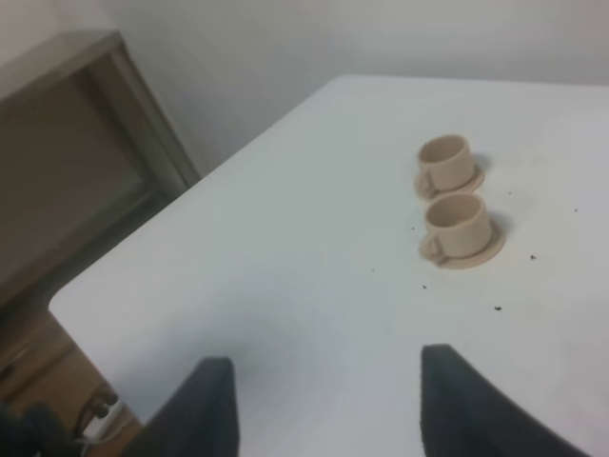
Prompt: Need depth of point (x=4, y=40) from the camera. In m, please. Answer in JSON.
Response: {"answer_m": 1.823}

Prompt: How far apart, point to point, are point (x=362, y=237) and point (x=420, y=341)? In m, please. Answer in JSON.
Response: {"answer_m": 0.176}

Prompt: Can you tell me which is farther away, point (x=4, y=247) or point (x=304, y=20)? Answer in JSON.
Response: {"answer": "point (x=4, y=247)"}

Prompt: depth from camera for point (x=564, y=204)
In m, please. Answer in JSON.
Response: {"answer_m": 0.564}

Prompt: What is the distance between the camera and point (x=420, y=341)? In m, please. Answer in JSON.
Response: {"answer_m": 0.500}

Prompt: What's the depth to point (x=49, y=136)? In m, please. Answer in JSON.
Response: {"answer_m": 2.160}

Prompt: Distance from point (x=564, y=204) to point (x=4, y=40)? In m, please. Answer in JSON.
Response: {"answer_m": 1.824}

